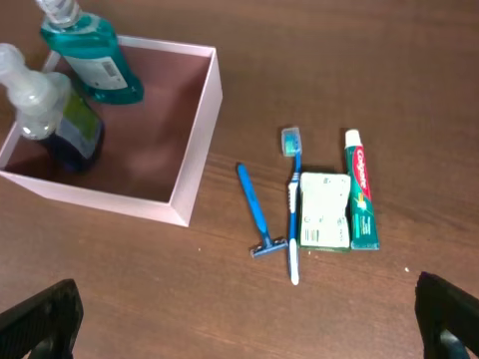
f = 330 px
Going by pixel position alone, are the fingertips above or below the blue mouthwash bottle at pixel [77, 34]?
below
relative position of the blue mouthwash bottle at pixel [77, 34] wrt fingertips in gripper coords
left 165 millimetres, up 69 millimetres, forward 290 millimetres
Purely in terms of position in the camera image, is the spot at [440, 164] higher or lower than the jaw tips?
higher
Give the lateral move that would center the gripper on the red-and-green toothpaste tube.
right 143 millimetres
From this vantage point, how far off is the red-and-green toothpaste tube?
370 millimetres
